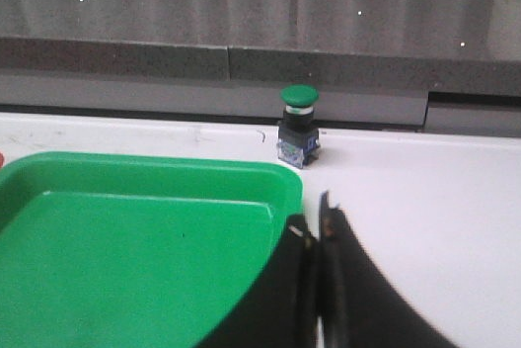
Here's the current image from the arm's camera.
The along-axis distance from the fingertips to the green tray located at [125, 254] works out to 0.215m.
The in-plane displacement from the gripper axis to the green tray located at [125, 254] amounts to 0.144m left and 0.159m down.
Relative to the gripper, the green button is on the left.
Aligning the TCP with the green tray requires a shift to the left.
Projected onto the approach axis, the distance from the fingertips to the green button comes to 0.356m.
